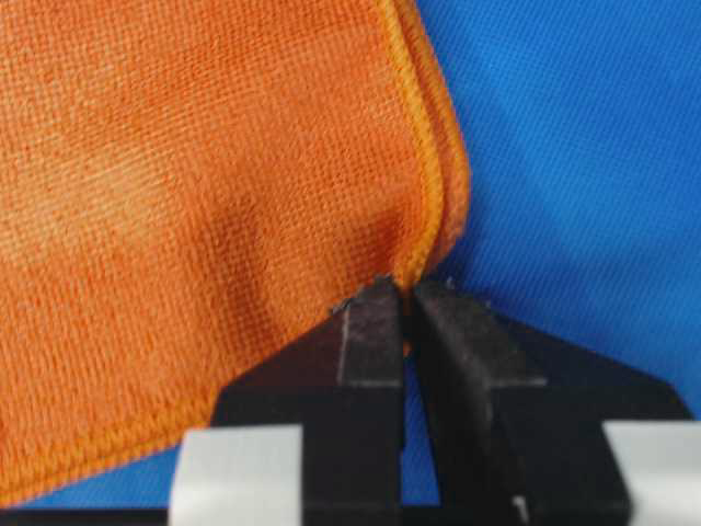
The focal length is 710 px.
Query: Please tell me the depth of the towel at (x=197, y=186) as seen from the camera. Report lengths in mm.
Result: 165 mm
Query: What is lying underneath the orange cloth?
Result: A blue fabric surface
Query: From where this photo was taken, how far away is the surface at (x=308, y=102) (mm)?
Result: 170 mm
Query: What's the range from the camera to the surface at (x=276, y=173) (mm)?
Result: 166 mm
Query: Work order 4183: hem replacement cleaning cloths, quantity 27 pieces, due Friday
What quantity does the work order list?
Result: 27 pieces
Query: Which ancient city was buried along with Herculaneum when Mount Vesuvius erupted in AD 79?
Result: Pompeii was buried along with Herculaneum in that eruption.
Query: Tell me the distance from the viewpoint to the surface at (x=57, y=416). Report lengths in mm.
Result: 160 mm
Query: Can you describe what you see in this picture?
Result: Black gripper fingers are at the edge of an orange woven cloth with a stitched border, which lies on a blue fabric surface.
